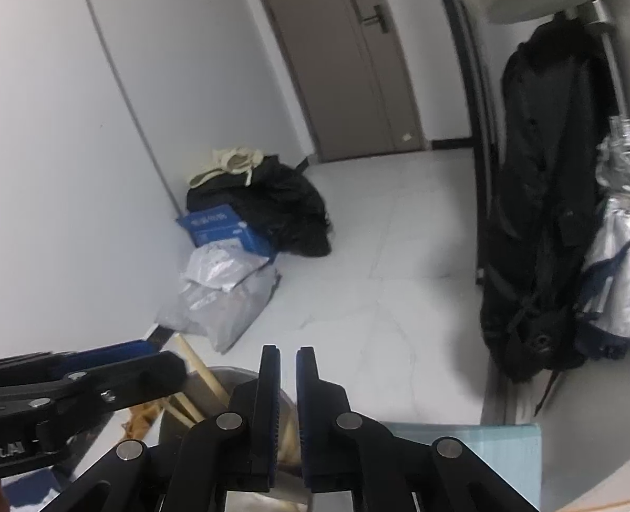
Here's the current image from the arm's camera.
> Which is closest to the camera between the point at (174,64) and the point at (383,116)?
the point at (174,64)
> How far off is the point at (134,248) from whoever took this picture?
around 1.08 metres
> What's the camera's distance to the point at (96,316)?
around 0.91 metres
> What's the distance from my viewpoint to the point at (223,364)?
around 0.99 metres
> camera to the point at (275,112) distance pls
around 2.09 metres
> What's the camera depth reading for the point at (433,193)?
around 1.59 metres
> The point at (223,364) is how far from the point at (96,316)?
around 0.48 metres
